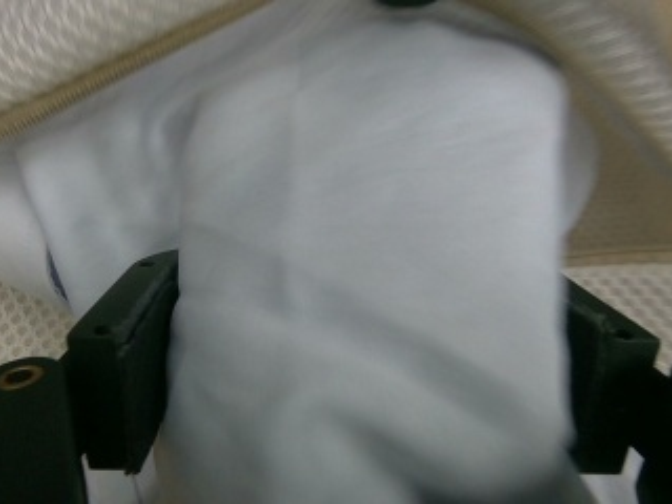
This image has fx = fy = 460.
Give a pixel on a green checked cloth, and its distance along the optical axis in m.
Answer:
I can't answer that: there isn't a green checked cloth in the photo.
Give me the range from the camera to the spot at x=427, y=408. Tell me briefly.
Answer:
Looks like 0.062 m.
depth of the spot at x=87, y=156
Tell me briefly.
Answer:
0.094 m or so.
